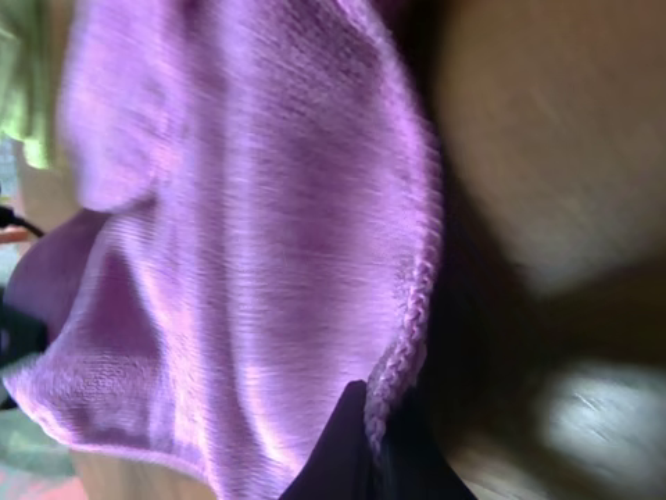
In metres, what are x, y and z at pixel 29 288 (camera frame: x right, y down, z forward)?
(-0.139, 0.018, 0.217)

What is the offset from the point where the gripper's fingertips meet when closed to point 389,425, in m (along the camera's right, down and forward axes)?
(0.002, -0.007, -0.024)

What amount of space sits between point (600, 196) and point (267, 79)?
0.304 ft

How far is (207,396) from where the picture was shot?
15.6 cm

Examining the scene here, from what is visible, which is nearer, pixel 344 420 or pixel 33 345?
pixel 344 420

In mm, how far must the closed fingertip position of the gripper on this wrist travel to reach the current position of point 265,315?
53

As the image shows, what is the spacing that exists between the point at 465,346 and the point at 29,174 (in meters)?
0.774

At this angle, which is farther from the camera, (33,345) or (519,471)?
(33,345)

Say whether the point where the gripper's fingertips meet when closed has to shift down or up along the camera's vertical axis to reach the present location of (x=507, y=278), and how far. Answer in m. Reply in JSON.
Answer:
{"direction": "up", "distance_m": 0.030}

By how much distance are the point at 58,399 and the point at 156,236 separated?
0.242ft

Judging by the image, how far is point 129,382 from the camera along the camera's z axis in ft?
0.617

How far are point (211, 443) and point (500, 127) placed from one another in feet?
0.450

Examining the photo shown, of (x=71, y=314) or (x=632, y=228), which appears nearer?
(x=632, y=228)

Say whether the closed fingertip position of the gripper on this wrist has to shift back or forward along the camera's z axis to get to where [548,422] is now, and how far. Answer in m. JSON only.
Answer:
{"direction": "back", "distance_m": 0.021}

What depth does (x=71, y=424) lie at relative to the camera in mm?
184

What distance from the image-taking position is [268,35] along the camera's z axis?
0.119 metres

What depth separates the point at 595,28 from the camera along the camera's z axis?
0.058 metres

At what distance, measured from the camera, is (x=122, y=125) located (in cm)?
19.3

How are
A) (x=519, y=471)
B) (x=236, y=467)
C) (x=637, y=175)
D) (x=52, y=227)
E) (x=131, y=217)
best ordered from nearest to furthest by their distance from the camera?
(x=637, y=175) → (x=519, y=471) → (x=236, y=467) → (x=131, y=217) → (x=52, y=227)

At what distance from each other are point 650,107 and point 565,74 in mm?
13

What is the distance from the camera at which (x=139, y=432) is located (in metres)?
0.183

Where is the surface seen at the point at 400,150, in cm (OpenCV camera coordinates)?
(1.5, -2.1, 9.5)

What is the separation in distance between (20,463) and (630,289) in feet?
4.387

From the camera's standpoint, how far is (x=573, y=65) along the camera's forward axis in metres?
0.061

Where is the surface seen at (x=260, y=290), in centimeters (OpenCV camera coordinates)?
(-2.2, 1.2, 13.9)

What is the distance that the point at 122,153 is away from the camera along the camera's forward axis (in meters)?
0.198

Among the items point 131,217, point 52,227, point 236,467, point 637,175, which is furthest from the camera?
point 52,227
